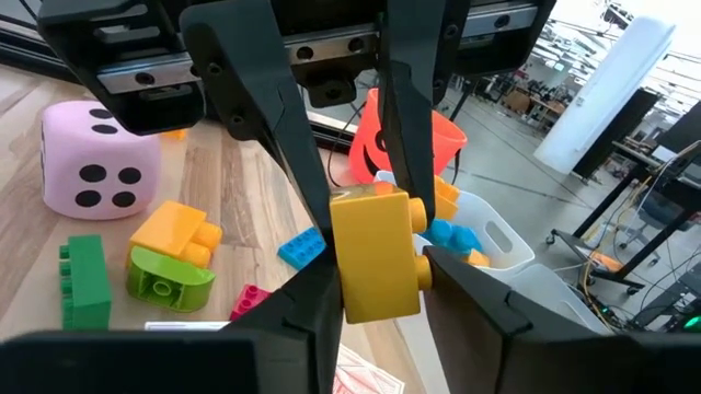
longest side of the green block at (167, 282): 5.9cm
the green block at (167, 282) grasp width: 3.8cm
